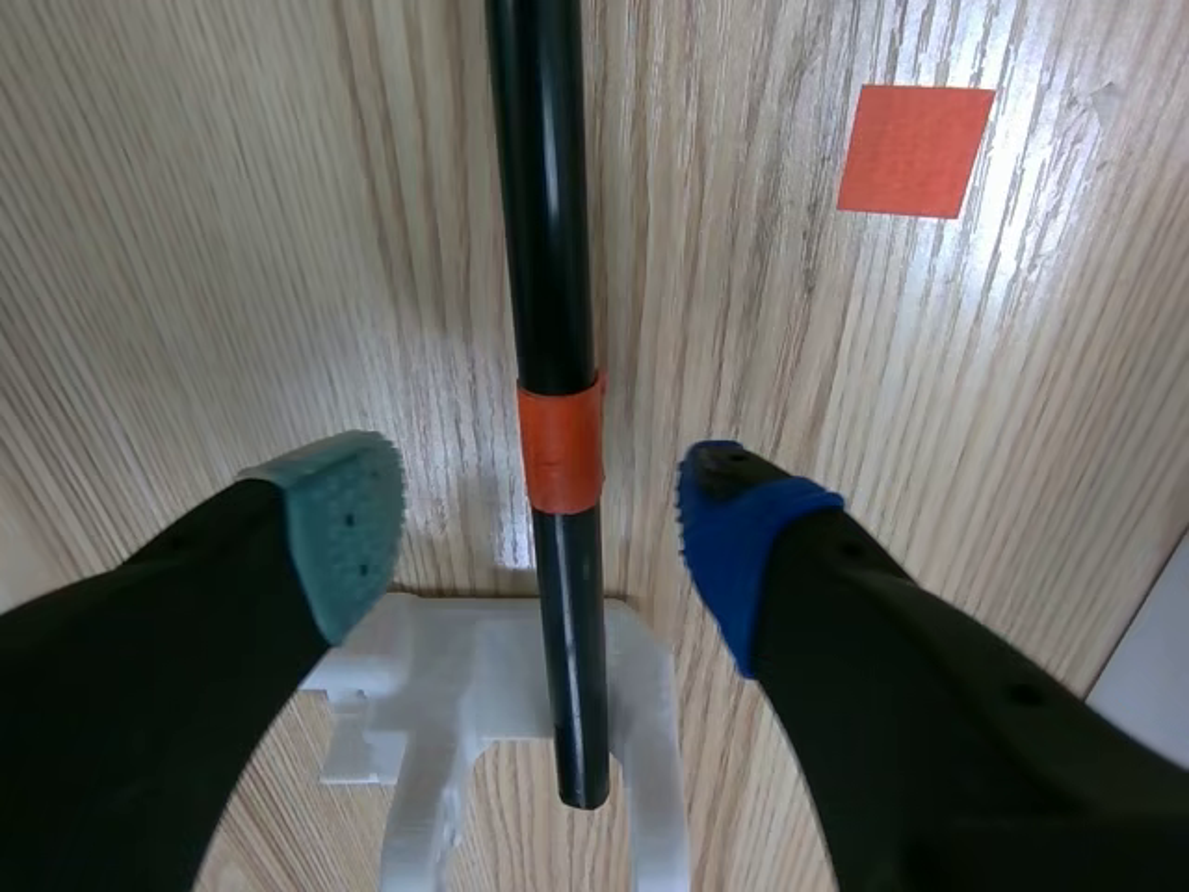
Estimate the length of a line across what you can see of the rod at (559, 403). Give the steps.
Physical size: about 1.3 cm
Opposite edges: (519, 406), (601, 401)
Size in the image = sqrt((601 - 519)^2 + (406 - 401)^2) = 82 px
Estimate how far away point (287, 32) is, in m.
0.103
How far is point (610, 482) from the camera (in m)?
0.153
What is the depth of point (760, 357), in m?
0.134
